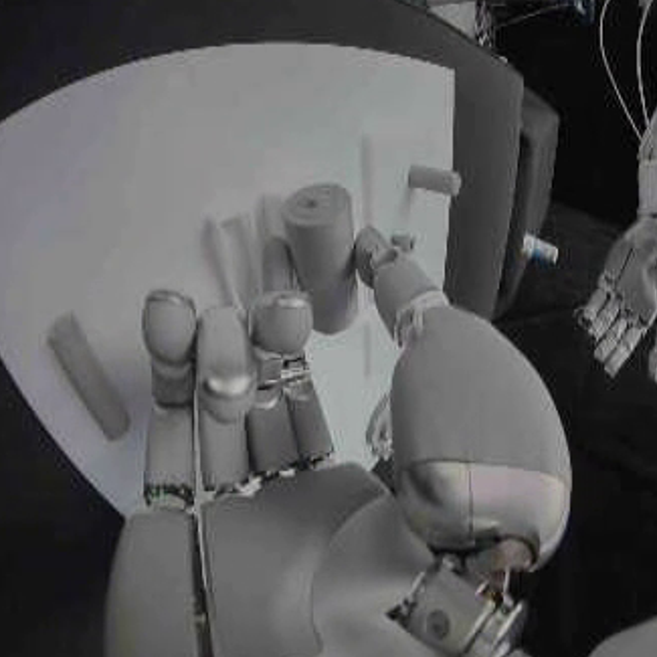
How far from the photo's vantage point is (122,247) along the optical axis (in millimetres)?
97

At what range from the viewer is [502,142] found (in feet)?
1.30

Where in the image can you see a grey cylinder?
[320,243]

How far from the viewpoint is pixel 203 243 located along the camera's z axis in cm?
12.3

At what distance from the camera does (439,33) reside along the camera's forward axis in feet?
0.62

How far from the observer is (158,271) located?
0.366ft

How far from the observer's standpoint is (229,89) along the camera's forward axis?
10.4 centimetres

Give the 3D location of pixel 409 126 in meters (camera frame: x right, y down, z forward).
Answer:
(0.067, -0.135, 0.194)

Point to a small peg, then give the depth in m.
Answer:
(435, 182), 0.189 m

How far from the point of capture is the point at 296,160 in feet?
0.46

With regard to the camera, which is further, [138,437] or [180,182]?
[138,437]

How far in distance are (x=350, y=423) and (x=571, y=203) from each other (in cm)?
331.6

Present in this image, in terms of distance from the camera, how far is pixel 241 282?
0.14 metres

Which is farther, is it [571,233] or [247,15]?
[571,233]

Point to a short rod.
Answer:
(87, 372)

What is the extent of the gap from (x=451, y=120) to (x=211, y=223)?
263 millimetres

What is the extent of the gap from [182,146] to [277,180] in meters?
0.05

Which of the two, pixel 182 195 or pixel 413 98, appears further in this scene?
pixel 413 98

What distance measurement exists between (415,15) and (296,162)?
169 millimetres

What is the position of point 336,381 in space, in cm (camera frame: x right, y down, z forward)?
(0.7, 3.7, 23.3)
